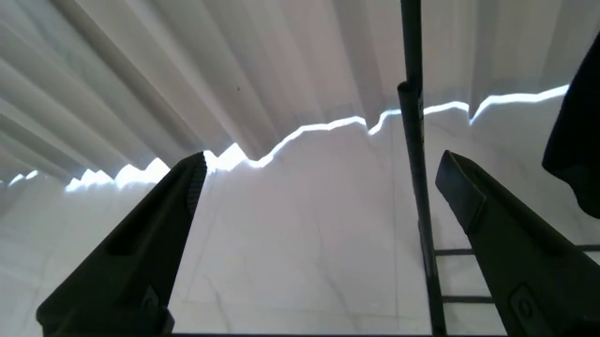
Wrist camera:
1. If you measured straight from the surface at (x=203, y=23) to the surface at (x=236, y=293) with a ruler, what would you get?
Around 37.4 in, point to point.
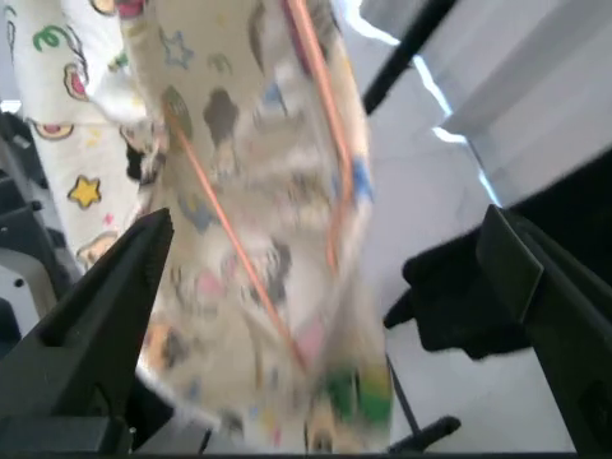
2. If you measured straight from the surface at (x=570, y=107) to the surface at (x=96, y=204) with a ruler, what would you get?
Around 54.6 in, point to point.
